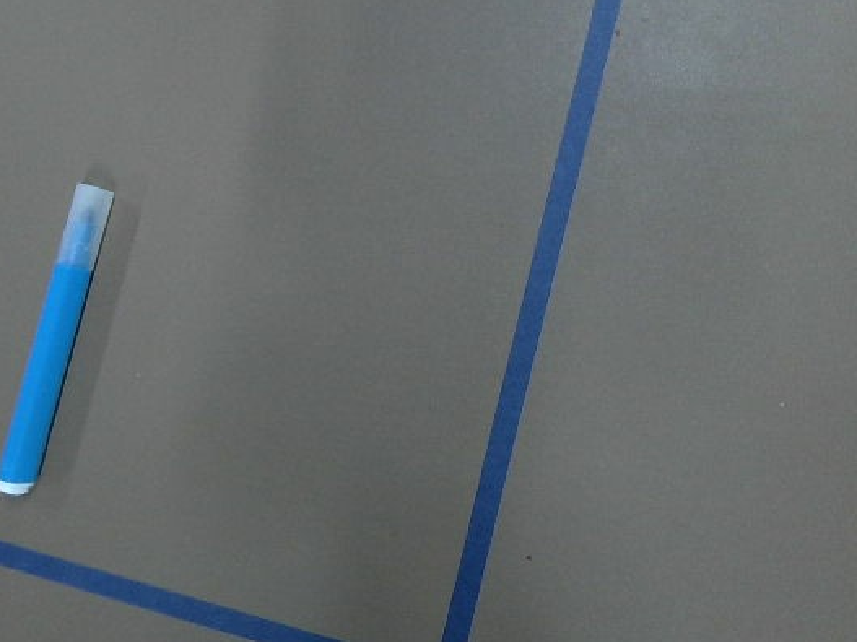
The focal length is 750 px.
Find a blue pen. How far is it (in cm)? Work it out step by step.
Pixel: (93, 202)
Endpoints: (11, 495), (97, 187)
Size in the image = sqrt((97 - 11)^2 + (495 - 187)^2) = 320 px
Actual size: about 13.3 cm
Depth = focal length * actual size / size in the image = 750 * 13.3 / 320 = 31.2 cm
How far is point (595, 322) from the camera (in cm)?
30.1
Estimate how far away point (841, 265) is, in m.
0.292
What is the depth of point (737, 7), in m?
0.303
